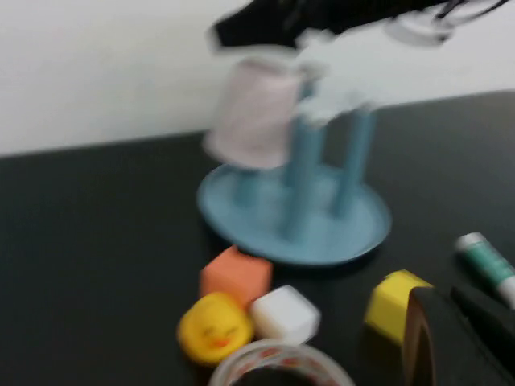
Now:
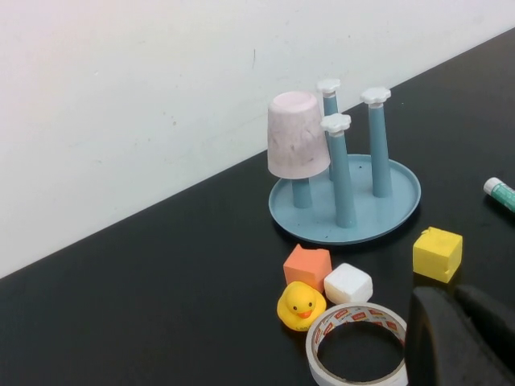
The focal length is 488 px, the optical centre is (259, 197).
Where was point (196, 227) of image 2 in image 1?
[101, 191]
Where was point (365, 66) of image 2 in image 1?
[346, 78]
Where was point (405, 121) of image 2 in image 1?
[374, 148]
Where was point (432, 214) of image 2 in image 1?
[394, 255]
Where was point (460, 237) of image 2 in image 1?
hidden
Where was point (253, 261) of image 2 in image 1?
[164, 254]
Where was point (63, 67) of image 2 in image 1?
out of view
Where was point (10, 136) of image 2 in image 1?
out of view
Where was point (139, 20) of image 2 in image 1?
out of view
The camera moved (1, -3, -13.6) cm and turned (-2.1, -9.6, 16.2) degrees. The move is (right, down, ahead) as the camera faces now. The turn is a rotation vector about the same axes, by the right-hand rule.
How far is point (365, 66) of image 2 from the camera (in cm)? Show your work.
Same point in image 1: (346, 78)
Lens distortion: small
Corrected for the turn = (346, 78) rotated by (2.1, 9.6, -16.2) degrees = (392, 21)
Shift in y = 21 − 66 = -45 px
Pixels from centre = 21 − 197 = -176 px
Depth = (focal length × move down − pixels from centre × move ahead) / shift = (488 × (-3) − (-176) × (-13.6)) / (-45) = (-1464 − 2393.6) / (-45) = -3857.6 / (-45) = 85.7 cm
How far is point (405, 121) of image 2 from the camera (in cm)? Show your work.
Same point in image 1: (374, 148)
Lens distortion: small
Corrected for the turn = (374, 148) rotated by (2.1, 9.6, -16.2) degrees = (442, 83)
Shift in y = 83 − 121 = -38 px
Pixels from centre = 83 − 197 = -114 px
Depth = (focal length × move down − pixels from centre × move ahead) / shift = (488 × (-3) − (-114) × (-13.6)) / (-38) = (-1464 − 1550.4) / (-38) = -3014.4 / (-38) = 79.3 cm
